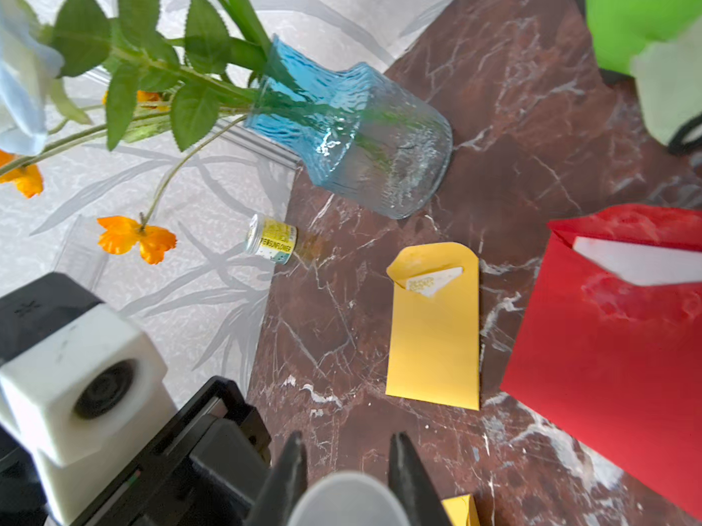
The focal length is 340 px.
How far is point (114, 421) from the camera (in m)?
0.11
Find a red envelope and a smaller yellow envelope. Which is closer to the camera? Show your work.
Red envelope: at (645, 366), depth ≈ 17.3 cm
Smaller yellow envelope: at (435, 341), depth ≈ 30.0 cm
Compare the depths: 17.3 < 30.0
Answer: red envelope
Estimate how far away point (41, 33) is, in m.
0.15
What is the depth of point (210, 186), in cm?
80.4
